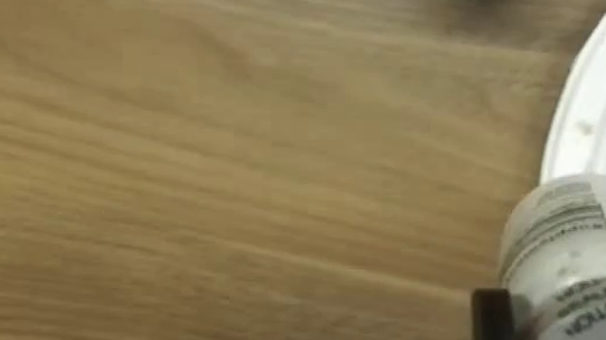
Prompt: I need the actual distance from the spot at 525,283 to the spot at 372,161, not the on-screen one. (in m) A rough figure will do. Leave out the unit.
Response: 0.15

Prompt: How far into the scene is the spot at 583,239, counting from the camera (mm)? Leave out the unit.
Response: 171

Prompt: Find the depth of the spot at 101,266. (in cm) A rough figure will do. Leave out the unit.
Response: 35

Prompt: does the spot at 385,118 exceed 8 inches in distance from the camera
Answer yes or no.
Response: yes

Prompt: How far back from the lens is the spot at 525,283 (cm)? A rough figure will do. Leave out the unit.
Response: 17

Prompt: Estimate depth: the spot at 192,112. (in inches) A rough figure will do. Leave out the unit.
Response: 13

